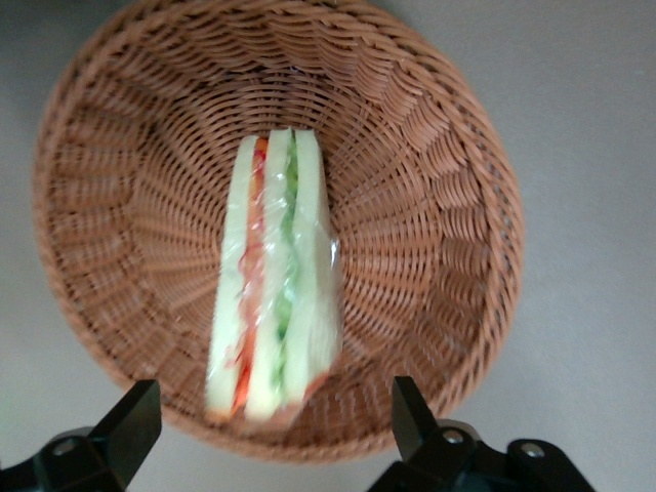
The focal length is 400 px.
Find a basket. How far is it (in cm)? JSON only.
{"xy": [431, 196], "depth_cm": 23.8}
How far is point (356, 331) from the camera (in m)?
0.28
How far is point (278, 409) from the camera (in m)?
0.16
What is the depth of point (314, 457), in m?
0.27
